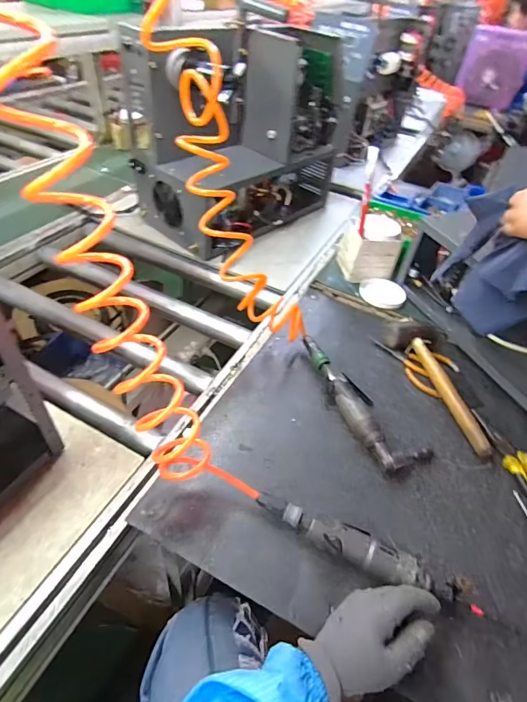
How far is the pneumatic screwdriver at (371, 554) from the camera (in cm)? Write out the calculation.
Edge pixels: (256, 498), (457, 598)
True size across the line of sight ~ 28.6 cm
Size in the image = sqrt((457 - 256)**2 + (598 - 498)**2) = 225 px
Focal length ~ 390 px
Distance from the camera = focal length * true size / size in the image = 390 * 28.6 / 225 = 49.6 cm
